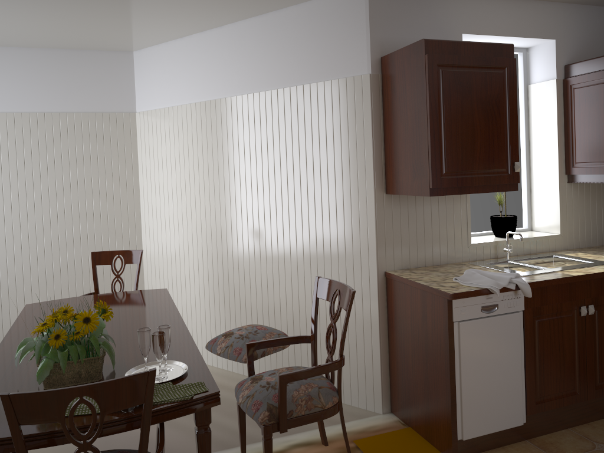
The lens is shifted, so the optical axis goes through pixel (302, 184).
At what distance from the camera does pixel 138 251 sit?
338 cm

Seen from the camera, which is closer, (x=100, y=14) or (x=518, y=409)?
(x=518, y=409)

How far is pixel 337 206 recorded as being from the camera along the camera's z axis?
3.12 meters

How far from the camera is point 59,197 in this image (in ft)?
13.4

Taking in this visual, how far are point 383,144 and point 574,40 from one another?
1.61 m

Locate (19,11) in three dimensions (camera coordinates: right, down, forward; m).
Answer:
(-1.71, -1.05, 3.16)

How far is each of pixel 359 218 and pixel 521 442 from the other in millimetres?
1402

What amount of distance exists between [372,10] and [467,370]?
1962 millimetres

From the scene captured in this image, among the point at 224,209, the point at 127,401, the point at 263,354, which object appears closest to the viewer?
the point at 127,401

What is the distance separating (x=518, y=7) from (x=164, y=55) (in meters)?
2.55

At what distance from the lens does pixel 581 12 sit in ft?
11.5

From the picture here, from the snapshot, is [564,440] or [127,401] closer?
[127,401]

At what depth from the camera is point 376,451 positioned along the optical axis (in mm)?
2593

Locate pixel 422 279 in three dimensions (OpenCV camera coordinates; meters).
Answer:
(0.63, 0.50, 2.73)

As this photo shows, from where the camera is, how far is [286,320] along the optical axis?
340 centimetres

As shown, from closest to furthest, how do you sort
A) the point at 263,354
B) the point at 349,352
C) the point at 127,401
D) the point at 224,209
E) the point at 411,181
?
the point at 127,401 < the point at 263,354 < the point at 411,181 < the point at 349,352 < the point at 224,209

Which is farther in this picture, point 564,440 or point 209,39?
point 209,39

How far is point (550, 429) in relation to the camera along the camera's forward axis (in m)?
2.69

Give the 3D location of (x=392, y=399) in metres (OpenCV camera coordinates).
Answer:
(0.52, 1.23, 2.99)

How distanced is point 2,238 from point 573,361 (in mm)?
3931

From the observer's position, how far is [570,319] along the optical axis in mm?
2712

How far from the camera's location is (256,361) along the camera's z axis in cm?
358

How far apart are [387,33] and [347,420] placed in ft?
7.24
